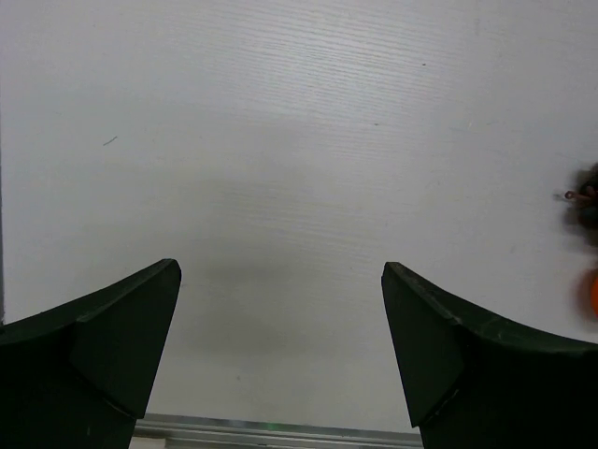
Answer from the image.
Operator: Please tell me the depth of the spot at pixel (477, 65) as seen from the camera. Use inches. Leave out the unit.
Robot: 11.8
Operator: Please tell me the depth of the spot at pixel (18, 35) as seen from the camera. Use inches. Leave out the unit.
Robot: 11.1
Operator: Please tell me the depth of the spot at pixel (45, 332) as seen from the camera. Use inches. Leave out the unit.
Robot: 3.0
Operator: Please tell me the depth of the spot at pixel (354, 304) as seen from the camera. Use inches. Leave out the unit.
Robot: 13.3
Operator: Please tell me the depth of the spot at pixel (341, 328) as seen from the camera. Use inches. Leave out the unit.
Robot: 13.5
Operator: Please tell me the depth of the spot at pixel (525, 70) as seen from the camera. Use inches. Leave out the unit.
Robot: 11.9
